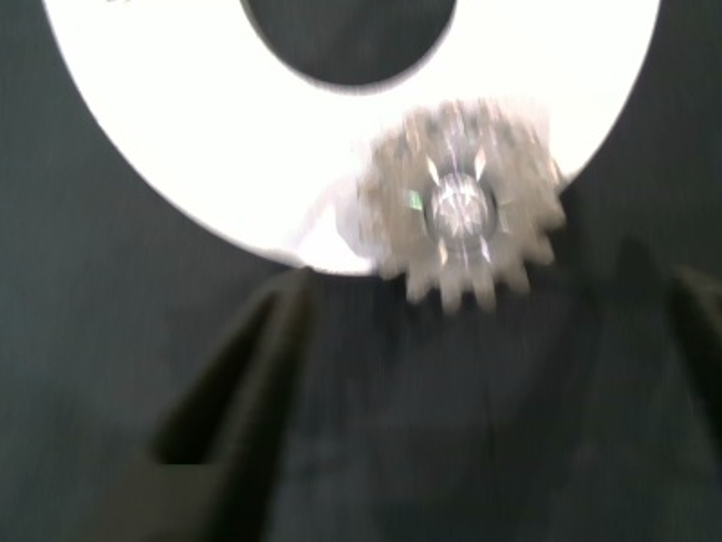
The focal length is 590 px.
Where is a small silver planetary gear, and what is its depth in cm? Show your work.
Position in the image: (461, 181)
Edge pixels: (366, 215), (557, 197)
Size in pixels = √((557 − 366)² + (215 − 197)²) = 192 px
Physical size ≈ 4.3 cm
Distance = focal length × physical size ÷ size in pixels = 590 × 4.3 ÷ 192 = 13.2 cm
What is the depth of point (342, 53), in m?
0.14
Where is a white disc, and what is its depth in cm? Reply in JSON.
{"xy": [244, 138], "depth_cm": 14.2}
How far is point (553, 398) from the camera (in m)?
0.17
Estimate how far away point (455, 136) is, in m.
0.13
